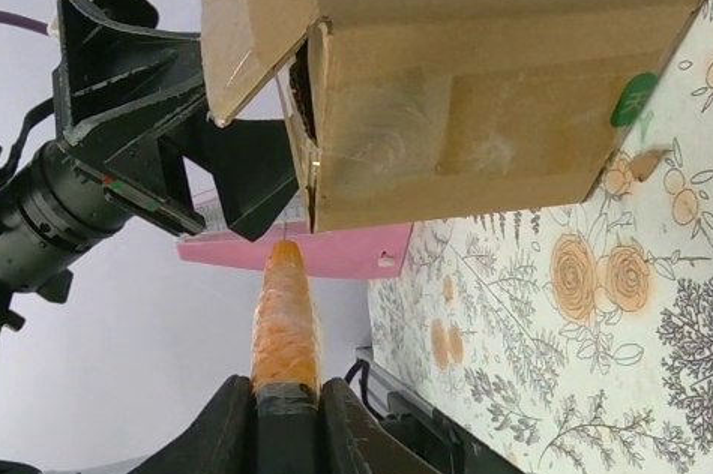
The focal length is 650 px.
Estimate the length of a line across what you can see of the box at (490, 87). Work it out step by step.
Physical span: about 14.8 cm
Edge pixels: (207, 87), (652, 87)
Span in the image = 652 - 207 = 445 px
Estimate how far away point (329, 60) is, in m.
0.189
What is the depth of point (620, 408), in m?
0.266
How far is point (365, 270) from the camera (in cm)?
58.8
